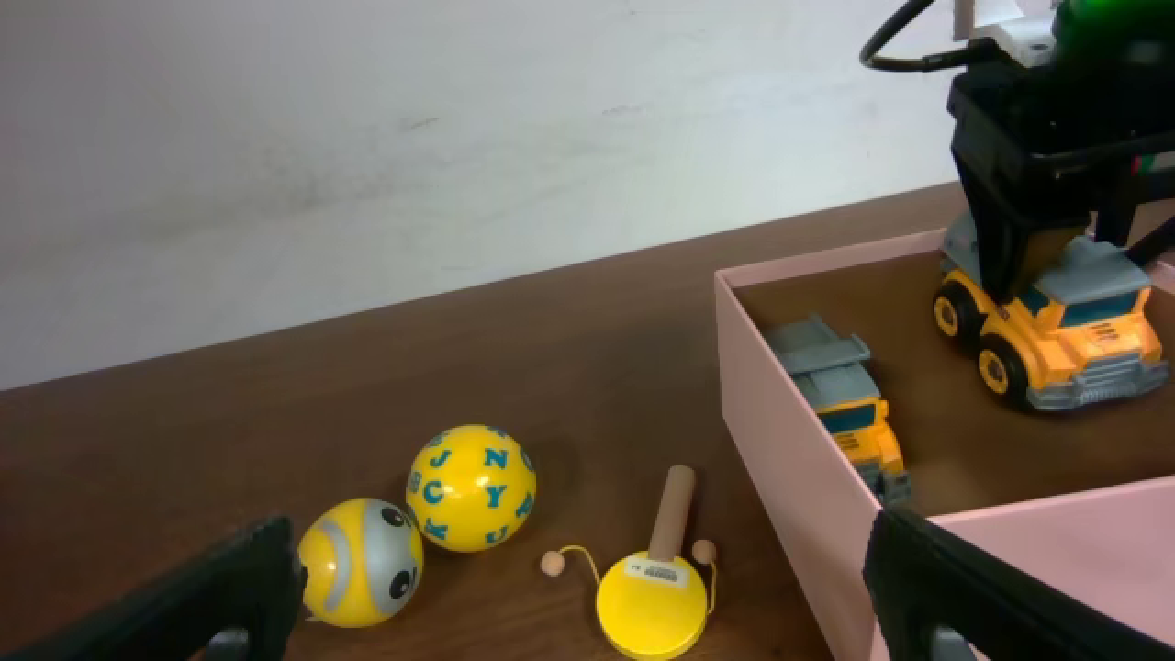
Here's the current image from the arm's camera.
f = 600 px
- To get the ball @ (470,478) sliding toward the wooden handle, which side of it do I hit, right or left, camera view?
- left
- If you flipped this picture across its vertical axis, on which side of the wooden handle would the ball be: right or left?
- right
